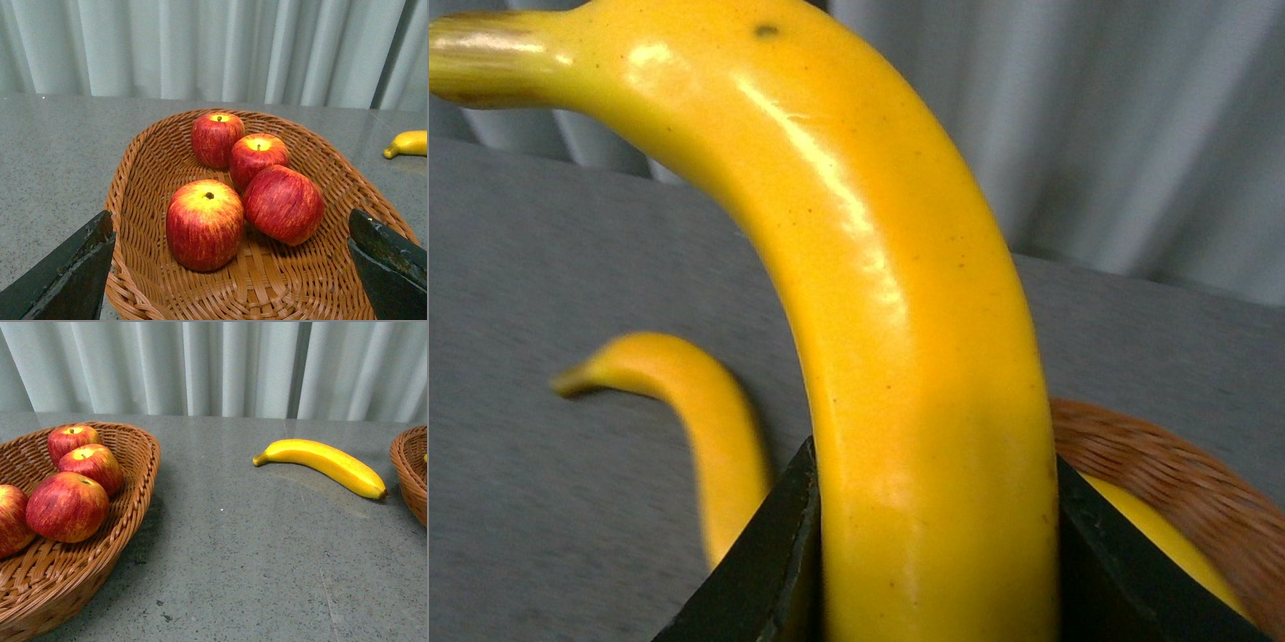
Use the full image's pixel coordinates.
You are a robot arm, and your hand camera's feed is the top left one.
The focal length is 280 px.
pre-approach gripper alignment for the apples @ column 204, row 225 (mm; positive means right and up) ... [-7, -89]
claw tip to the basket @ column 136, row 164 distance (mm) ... 212
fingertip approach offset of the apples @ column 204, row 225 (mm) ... 81
